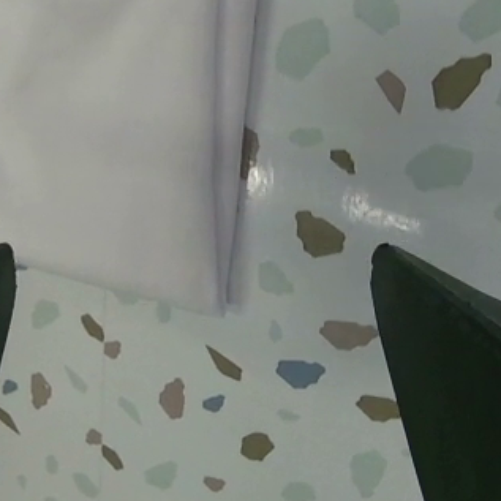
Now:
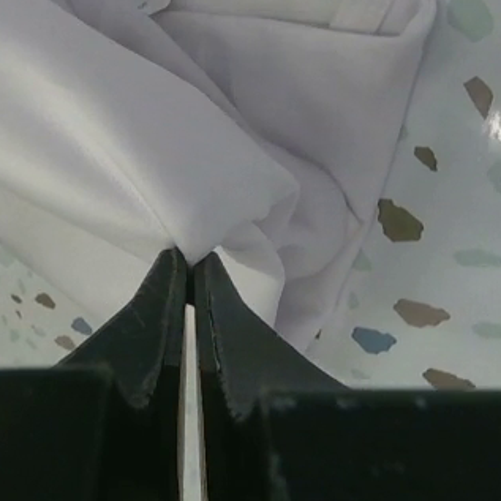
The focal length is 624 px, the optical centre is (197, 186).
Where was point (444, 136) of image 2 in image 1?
[360, 136]
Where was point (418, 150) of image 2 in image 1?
[333, 154]
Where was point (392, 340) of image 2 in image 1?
[321, 369]
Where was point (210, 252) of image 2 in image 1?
moved
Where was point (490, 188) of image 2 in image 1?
[411, 186]
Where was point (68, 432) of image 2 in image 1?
on the gripper
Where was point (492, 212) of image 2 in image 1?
[414, 211]
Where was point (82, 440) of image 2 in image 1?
on the gripper
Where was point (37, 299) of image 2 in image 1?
out of view
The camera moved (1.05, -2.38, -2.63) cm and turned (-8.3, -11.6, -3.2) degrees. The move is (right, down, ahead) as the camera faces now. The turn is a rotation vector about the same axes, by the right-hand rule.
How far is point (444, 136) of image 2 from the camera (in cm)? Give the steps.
Same point in image 1: (360, 136)
Lens distortion: small
Without the rotation = (360, 136) rotated by (8.3, 11.6, 3.2) degrees = (516, 49)
Shift in y = 49 - 136 = -87 px
Pixels from centre = 49 - 186 = -137 px
Depth = (focal length * move down - pixels from centre * move ahead) / shift = (624 * (-2.38) - (-137) * (-2.63)) / (-87) = (-1485.12 - 360.31) / (-87) = -1845.43 / (-87) = 21.2 cm
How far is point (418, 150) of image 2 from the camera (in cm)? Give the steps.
Same point in image 1: (333, 154)
Lens distortion: small
Without the rotation = (333, 154) rotated by (8.3, 11.6, 3.2) degrees = (482, 68)
Shift in y = 68 - 150 = -82 px
Pixels from centre = 68 - 186 = -118 px
Depth = (focal length * move down - pixels from centre * move ahead) / shift = (624 * (-2.38) - (-118) * (-2.63)) / (-82) = (-1485.12 - 310.34) / (-82) = -1795.46 / (-82) = 21.9 cm
